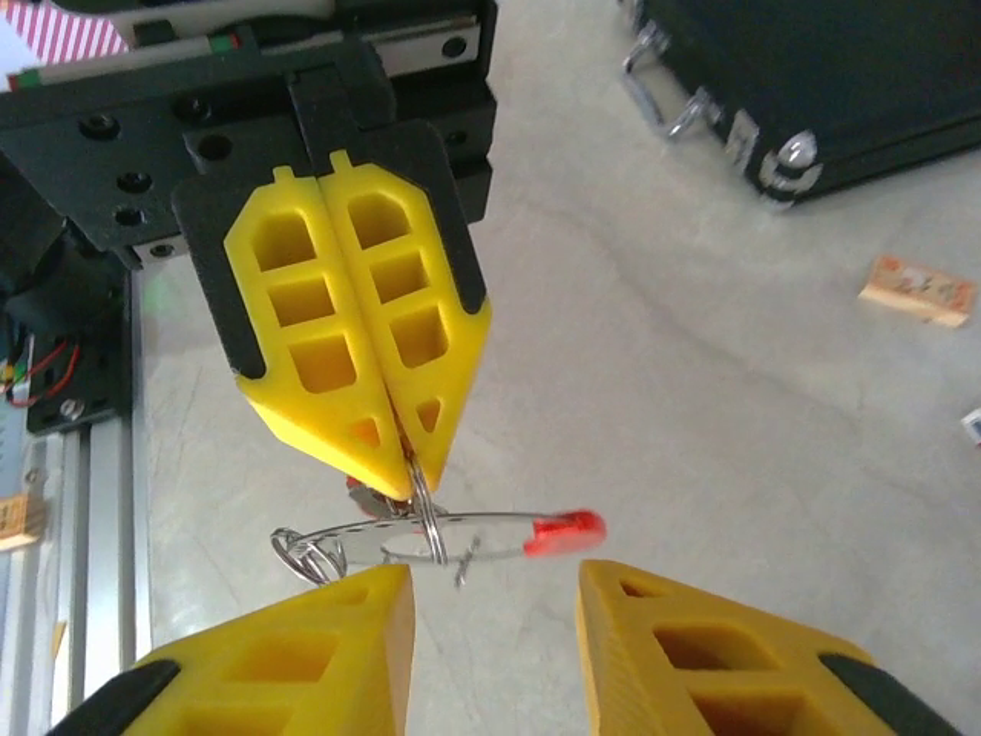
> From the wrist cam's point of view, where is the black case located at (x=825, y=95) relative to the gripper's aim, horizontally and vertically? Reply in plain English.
To aim the arm at the black case located at (x=825, y=95), jog it 22.7 cm to the right and 6.1 cm up.
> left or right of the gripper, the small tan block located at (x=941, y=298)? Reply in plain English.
Relative to the gripper, the small tan block located at (x=941, y=298) is on the right.
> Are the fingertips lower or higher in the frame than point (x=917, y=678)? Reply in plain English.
In the frame, the fingertips appear higher than point (x=917, y=678).
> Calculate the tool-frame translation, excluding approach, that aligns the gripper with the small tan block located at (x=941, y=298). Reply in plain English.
The alignment correction needed for the small tan block located at (x=941, y=298) in the end effector's frame is 29.0 cm to the right and 5.5 cm down.
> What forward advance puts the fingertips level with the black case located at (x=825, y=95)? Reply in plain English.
The remaining forward travel before the fingers are even with the black case located at (x=825, y=95) is 37.6 cm.
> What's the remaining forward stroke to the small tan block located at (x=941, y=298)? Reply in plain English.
Along the gripper's pointing direction, the small tan block located at (x=941, y=298) lies ahead of the fingertips by 29.6 cm.
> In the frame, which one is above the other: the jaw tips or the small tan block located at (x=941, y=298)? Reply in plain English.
In the frame, the small tan block located at (x=941, y=298) is above the jaw tips.
